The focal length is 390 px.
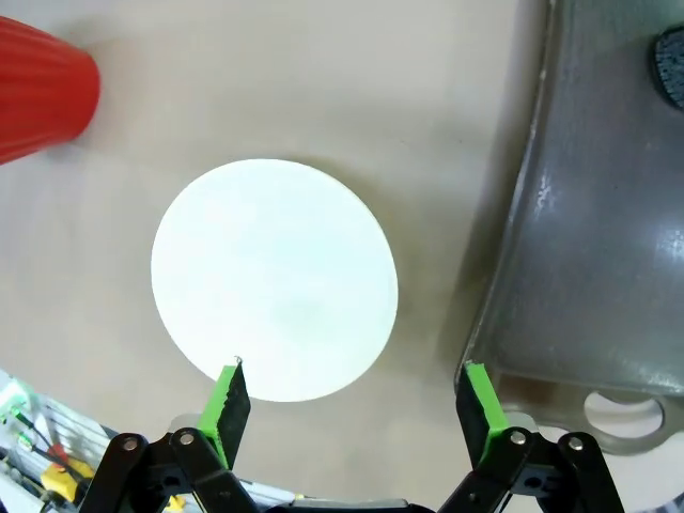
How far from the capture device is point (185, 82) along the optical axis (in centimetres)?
18.5

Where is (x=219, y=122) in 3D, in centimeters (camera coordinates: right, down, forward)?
(-6.8, -7.6, 19.1)

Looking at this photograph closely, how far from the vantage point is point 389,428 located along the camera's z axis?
0.782 ft

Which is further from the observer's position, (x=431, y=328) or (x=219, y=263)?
(x=431, y=328)

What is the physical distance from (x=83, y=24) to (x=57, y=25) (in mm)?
31

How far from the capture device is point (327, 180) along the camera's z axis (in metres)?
0.147

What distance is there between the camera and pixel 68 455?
0.509m

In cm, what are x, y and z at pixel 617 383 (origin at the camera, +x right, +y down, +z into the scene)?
(18.3, 8.0, 21.0)

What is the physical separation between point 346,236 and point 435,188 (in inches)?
2.50

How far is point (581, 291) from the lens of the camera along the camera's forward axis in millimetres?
194

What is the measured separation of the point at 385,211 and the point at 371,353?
7.4 centimetres

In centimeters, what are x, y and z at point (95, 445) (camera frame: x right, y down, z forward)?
(-41.1, 29.4, 49.1)

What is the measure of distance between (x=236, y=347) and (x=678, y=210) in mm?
262

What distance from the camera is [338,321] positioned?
0.542ft

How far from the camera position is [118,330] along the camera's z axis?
239 mm

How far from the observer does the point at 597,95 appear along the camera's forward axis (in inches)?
6.36

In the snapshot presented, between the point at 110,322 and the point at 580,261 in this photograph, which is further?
the point at 110,322

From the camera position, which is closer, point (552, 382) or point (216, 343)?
point (216, 343)

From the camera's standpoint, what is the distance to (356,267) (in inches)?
6.20

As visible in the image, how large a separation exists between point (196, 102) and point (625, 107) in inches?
9.29

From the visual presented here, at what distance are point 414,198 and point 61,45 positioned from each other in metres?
0.216
